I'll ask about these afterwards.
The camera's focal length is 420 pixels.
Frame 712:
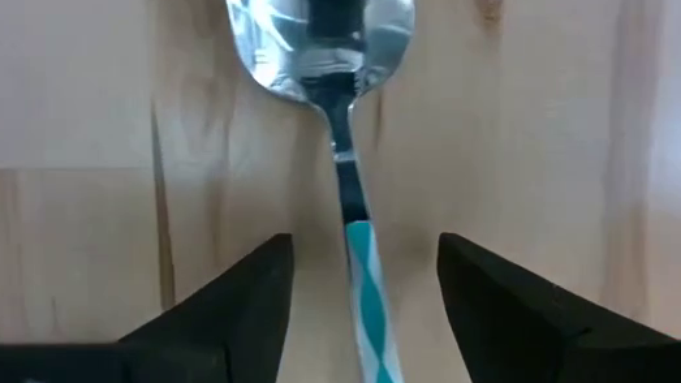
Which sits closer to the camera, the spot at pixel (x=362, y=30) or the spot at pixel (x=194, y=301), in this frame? the spot at pixel (x=194, y=301)
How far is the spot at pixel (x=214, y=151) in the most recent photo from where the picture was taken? 0.102 m
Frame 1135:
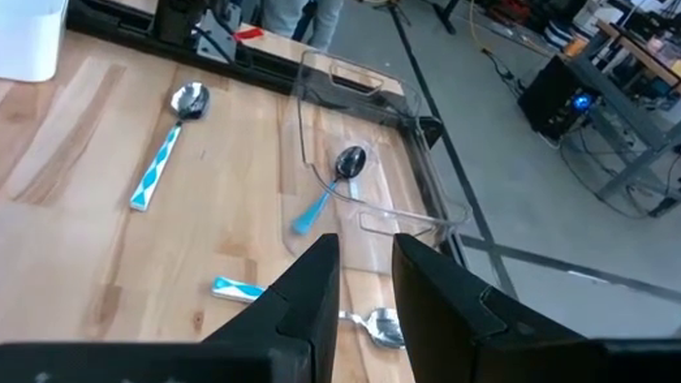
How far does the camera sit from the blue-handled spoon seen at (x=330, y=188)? 0.515 m
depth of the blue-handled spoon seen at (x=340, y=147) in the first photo 0.102 m
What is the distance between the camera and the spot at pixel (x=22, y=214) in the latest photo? 0.334 m
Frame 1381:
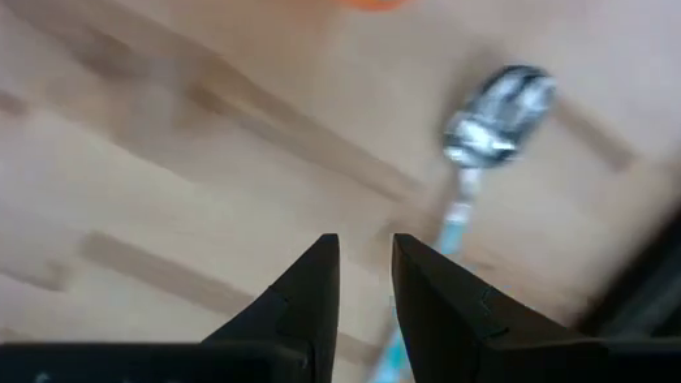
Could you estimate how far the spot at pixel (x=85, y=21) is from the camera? 0.171 m
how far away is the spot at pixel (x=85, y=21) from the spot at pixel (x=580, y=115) 0.236 m
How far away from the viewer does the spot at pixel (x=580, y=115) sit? 0.218 m
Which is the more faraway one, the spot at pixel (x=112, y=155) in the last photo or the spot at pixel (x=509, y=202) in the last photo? the spot at pixel (x=509, y=202) in the last photo
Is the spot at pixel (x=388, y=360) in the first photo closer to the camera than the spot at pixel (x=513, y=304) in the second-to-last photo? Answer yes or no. no
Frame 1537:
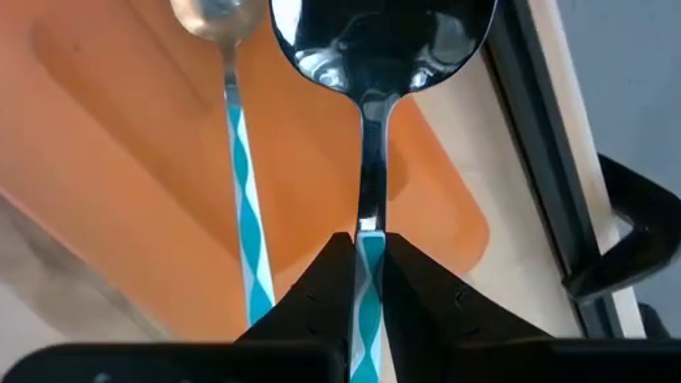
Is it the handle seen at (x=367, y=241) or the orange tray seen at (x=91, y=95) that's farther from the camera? the orange tray
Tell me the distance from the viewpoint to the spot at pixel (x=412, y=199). 0.234 m
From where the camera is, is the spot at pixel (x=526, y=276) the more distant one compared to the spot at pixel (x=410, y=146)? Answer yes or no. yes
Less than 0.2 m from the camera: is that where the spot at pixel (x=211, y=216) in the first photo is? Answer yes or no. yes
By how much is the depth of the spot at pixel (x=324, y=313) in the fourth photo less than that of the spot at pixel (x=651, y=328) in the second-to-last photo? 0.196 m
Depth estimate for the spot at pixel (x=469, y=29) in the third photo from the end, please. 4.653 m
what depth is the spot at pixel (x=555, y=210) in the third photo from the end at 2.602 m
